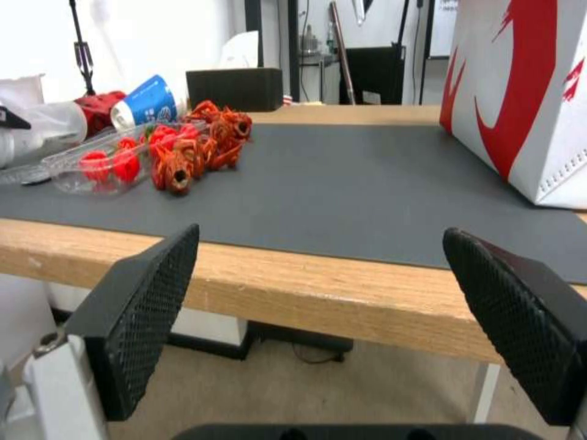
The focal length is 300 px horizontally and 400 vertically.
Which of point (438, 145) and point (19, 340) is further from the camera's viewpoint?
point (19, 340)

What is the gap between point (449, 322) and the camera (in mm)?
154

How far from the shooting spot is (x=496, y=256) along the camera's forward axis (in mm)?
93

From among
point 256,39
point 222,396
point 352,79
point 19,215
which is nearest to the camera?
point 19,215

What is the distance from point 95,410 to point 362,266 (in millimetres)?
160

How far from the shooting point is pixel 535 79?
24.7 cm

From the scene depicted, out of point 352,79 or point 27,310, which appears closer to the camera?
point 27,310

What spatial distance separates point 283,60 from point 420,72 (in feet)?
5.21

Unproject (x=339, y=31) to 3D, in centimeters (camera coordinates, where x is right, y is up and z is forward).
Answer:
(38.2, 120.4, 249.1)

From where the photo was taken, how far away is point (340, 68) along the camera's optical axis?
2.65 meters

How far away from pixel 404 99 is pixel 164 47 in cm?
219.3

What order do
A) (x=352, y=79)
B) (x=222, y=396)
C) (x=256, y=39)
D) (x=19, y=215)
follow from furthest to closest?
(x=352, y=79)
(x=222, y=396)
(x=256, y=39)
(x=19, y=215)

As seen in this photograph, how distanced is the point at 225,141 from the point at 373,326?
0.32 m

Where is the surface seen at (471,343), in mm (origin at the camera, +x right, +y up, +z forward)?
(93, -48, 154)

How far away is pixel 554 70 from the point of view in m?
0.23

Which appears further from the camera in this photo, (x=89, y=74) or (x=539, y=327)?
(x=89, y=74)

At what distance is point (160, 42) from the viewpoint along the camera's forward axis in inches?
32.33

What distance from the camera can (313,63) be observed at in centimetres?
180.3

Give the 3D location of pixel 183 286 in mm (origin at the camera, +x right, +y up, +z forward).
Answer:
(-40, -17, 106)

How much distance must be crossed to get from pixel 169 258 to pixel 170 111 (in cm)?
55.0

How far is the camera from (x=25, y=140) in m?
0.42

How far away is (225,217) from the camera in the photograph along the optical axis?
263mm

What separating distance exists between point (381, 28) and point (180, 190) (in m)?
2.59
